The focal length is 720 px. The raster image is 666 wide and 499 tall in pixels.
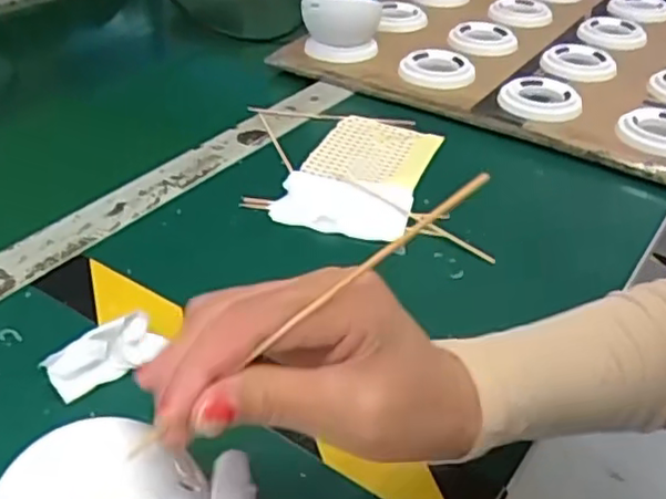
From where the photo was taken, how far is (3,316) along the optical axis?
1.377 ft

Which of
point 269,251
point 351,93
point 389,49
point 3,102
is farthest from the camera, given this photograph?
point 3,102

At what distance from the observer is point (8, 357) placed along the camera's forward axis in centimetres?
39.3

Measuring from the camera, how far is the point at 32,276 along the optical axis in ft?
1.488

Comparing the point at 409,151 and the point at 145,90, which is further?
the point at 145,90

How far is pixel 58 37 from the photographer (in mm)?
910

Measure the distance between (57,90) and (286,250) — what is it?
60.0cm

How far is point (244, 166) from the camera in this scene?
1.854 ft

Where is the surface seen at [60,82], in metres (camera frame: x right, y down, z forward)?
(-0.352, -0.217, 0.944)

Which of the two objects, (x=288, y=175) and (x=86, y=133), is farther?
(x=86, y=133)

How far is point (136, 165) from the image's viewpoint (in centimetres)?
104.6

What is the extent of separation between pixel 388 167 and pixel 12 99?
598 millimetres

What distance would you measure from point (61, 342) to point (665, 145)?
0.479 metres

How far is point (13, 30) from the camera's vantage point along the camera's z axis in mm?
896

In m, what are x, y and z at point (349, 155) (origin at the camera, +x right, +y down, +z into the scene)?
(0.014, -0.077, 0.585)

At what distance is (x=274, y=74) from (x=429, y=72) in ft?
0.536

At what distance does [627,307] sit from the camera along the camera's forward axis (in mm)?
337

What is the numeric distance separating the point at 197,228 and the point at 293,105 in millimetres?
209

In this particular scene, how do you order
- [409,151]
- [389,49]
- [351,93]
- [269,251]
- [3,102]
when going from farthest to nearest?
[3,102], [389,49], [351,93], [409,151], [269,251]

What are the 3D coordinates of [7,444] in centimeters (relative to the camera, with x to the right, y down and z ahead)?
(-15.6, 9.3, 34.9)

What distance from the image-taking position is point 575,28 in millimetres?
844

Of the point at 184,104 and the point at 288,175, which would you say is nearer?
the point at 288,175

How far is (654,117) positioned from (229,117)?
57.1 cm
